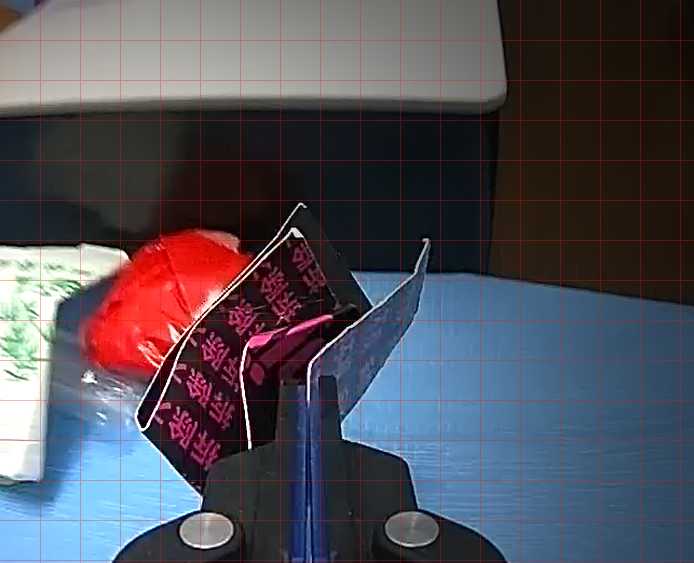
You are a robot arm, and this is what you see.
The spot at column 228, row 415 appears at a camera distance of 139mm.
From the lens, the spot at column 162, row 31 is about 321mm away.
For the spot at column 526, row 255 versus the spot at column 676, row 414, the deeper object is the spot at column 526, row 255.
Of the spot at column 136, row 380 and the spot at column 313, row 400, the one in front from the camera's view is the spot at column 313, row 400.
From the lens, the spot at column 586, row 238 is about 812mm away.
